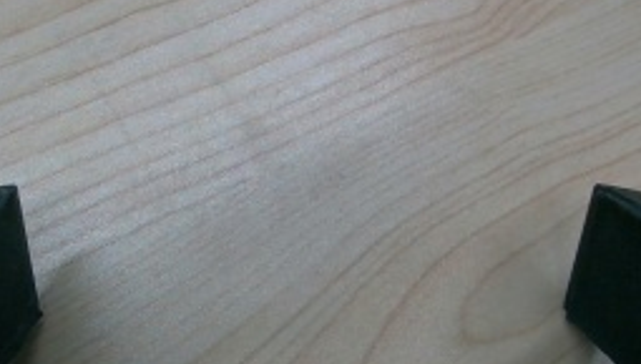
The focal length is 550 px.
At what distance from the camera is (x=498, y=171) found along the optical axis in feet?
0.42

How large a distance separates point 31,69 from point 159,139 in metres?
0.04

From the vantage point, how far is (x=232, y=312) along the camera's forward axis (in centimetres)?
10.9

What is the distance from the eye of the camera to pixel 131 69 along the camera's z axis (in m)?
0.13

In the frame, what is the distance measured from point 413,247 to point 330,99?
0.04 metres

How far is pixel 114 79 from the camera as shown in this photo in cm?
12.7

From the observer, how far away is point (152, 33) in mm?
133

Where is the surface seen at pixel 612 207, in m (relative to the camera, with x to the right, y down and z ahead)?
(0.041, 0.004, 0.082)

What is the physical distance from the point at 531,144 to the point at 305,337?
7.0cm

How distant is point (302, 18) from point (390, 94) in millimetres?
29

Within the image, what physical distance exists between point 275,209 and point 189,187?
0.064 ft

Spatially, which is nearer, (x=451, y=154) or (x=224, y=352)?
(x=224, y=352)

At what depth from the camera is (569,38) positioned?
0.15m

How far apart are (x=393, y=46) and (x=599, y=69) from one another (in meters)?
0.05

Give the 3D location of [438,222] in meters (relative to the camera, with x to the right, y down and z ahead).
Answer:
(0.026, 0.009, 0.122)

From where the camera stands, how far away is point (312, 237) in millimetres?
118

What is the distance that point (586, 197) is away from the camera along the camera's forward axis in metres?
0.13

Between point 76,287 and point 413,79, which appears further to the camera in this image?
point 413,79

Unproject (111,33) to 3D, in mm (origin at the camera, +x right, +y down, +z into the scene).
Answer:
(-51, -36, 132)

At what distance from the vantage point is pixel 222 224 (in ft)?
0.38
